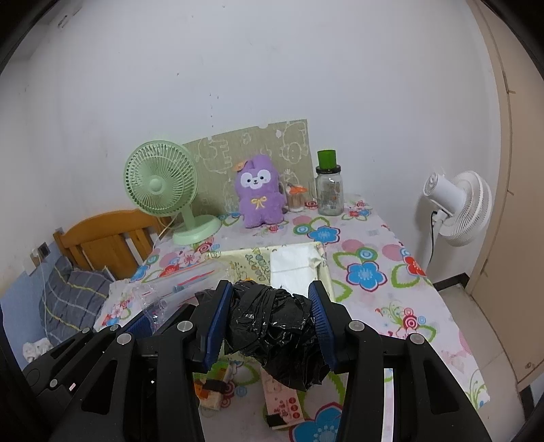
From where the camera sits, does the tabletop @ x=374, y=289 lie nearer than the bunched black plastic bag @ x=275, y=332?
nope
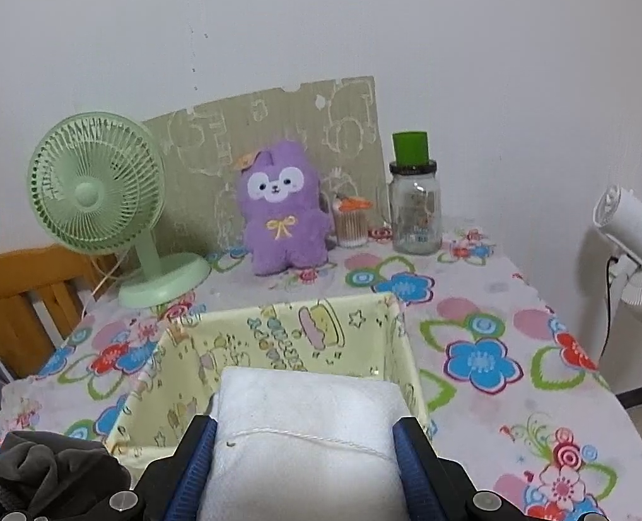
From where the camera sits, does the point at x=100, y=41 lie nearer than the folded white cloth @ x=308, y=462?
nope
